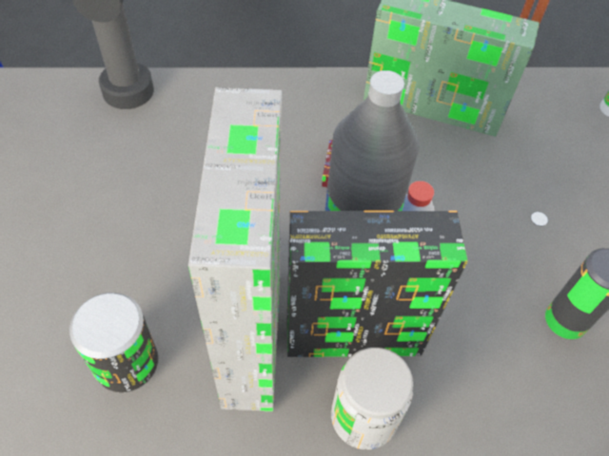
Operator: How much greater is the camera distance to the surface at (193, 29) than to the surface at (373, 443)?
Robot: around 60.5 in
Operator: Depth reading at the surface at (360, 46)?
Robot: around 85.7 in
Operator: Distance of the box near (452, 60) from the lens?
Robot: around 34.3 in
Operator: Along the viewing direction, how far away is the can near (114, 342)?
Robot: around 24.6 in
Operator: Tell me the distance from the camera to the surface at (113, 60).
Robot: around 35.3 in
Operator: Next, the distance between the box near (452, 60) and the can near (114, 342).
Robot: around 23.1 in
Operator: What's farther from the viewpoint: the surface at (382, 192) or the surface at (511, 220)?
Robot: the surface at (511, 220)
